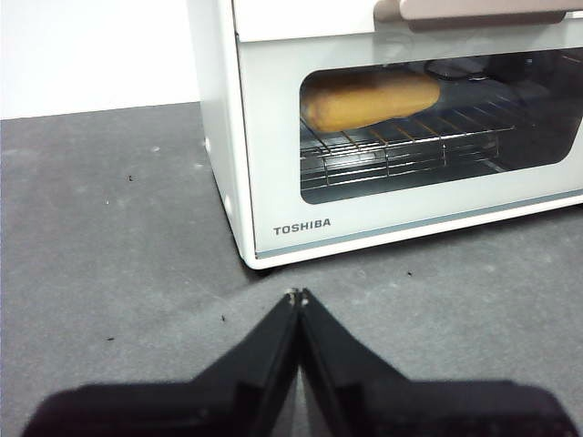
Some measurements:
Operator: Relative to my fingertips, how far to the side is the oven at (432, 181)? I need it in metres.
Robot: right by 0.10 m
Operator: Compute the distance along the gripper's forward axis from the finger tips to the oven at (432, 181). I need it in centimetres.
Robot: 20 cm
